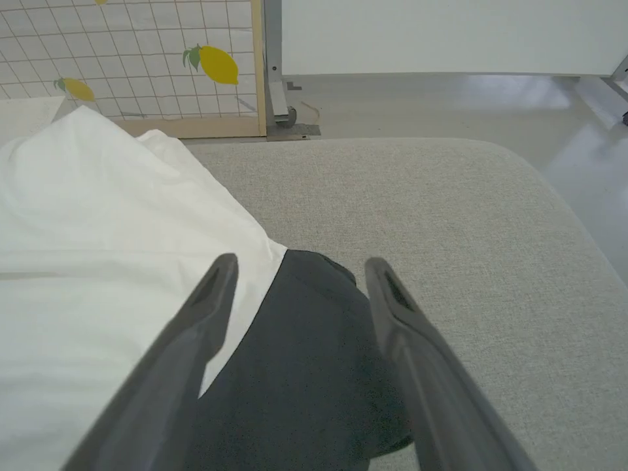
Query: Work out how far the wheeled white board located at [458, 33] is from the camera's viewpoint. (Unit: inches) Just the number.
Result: 36.2
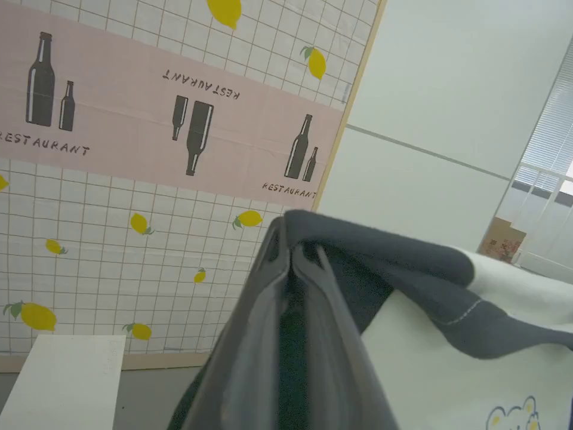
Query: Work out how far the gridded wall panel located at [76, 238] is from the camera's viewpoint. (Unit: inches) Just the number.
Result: 27.1
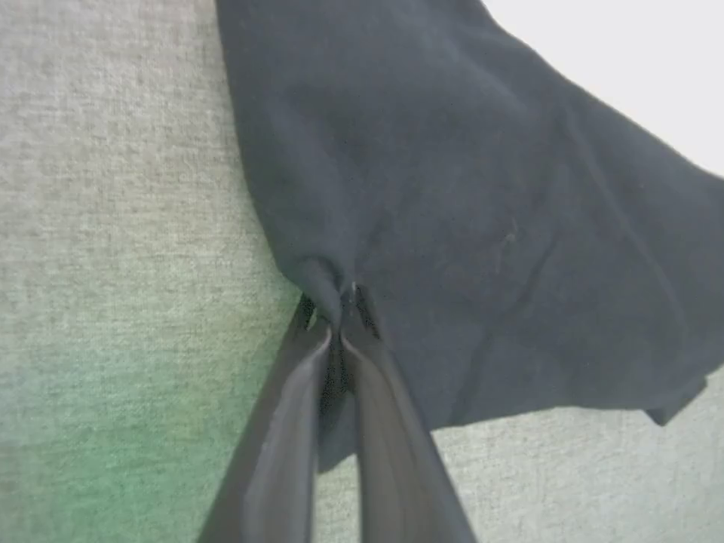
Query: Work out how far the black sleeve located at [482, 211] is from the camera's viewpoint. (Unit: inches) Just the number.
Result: 5.0
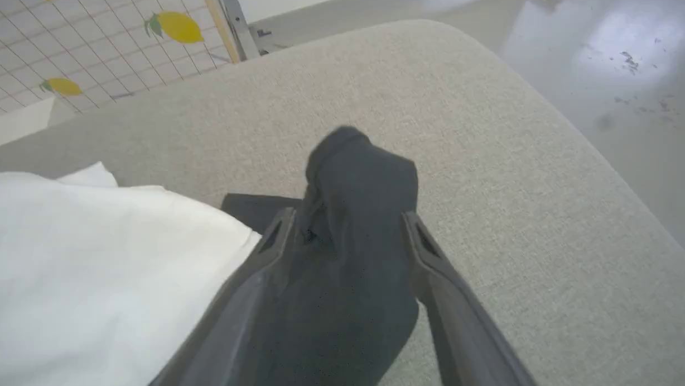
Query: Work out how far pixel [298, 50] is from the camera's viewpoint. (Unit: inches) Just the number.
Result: 12.7
